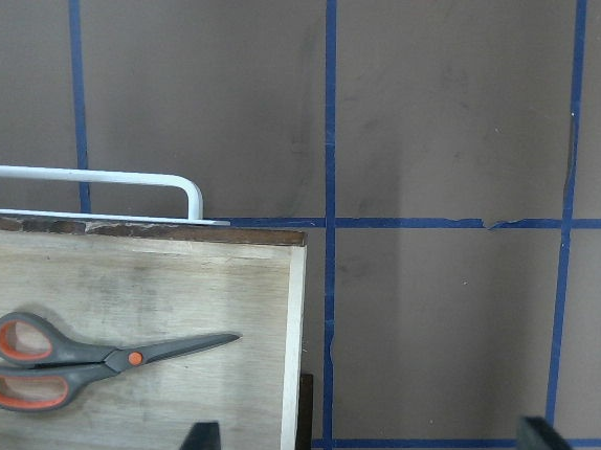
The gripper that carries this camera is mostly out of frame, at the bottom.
Robot, how far are your fingertips from the handle near [20, 389]?
(A) 7 inches
(B) 13 inches
B
Robot, how far are your fingertips from the scissors near [60, 365]?
(A) 5 inches
(B) 12 inches
(C) 26 inches
B
